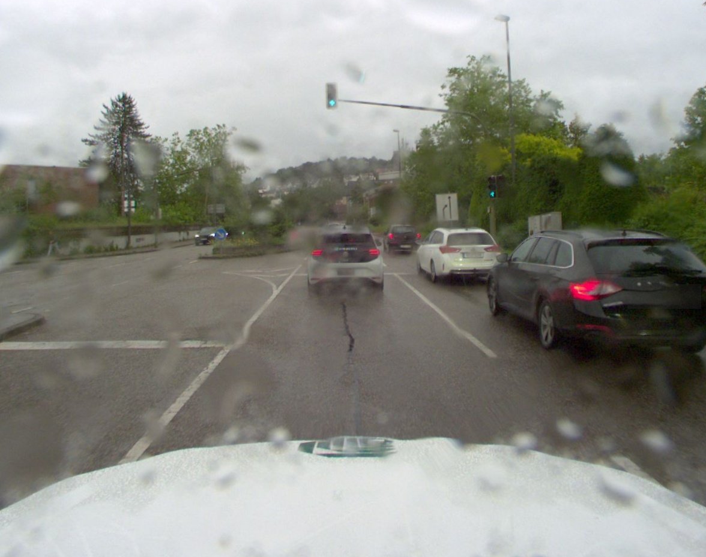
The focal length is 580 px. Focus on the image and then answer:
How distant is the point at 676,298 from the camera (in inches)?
239

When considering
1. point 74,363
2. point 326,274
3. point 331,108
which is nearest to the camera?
point 74,363

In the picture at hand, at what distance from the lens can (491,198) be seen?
22.1m

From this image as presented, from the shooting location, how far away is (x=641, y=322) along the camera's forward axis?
20.1 feet

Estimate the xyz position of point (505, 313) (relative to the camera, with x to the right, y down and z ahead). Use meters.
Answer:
(2.48, 0.54, 9.71)

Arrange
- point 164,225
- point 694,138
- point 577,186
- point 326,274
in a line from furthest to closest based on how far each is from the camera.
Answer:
point 164,225 > point 694,138 > point 577,186 > point 326,274

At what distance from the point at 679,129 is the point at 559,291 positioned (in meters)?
41.0

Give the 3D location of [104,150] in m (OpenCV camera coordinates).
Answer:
(-32.16, -16.47, 73.06)

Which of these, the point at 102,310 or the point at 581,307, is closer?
the point at 581,307

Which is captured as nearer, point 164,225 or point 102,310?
point 102,310

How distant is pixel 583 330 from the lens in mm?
6263

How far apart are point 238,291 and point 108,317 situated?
161 inches

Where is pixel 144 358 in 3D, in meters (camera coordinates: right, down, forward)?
(-2.46, 0.91, 6.92)

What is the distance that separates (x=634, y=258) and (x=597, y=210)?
532 inches

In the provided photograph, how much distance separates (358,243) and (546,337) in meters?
6.25

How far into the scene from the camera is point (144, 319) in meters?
9.88

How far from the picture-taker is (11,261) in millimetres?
33217

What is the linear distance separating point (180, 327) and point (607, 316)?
20.2 ft

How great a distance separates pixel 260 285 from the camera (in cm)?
1546

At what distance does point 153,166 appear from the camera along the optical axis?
3047 inches

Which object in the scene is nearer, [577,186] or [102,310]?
[102,310]

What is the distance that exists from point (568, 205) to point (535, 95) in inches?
1270

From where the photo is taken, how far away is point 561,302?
21.3 feet
